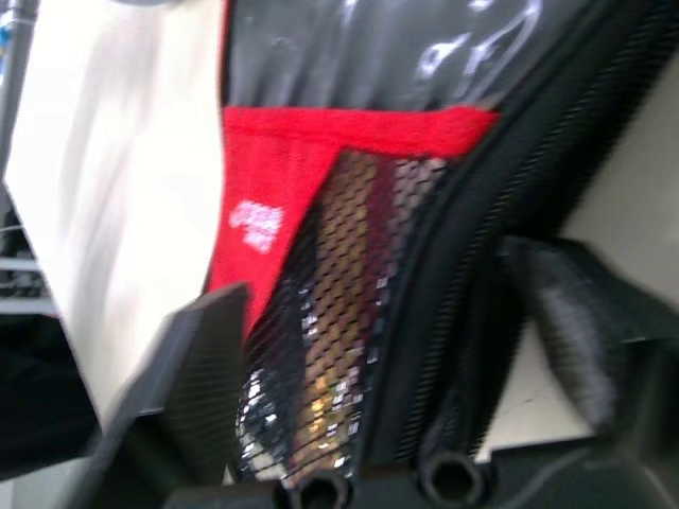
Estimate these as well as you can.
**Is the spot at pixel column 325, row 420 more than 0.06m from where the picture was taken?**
Yes.

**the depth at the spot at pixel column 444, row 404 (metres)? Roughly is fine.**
0.09m.

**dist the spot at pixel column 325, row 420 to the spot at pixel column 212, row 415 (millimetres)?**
44mm.

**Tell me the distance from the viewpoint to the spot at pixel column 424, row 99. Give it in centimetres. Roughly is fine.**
11cm.

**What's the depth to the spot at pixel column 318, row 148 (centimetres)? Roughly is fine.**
13cm.

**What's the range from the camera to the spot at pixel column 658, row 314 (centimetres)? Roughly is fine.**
6cm.

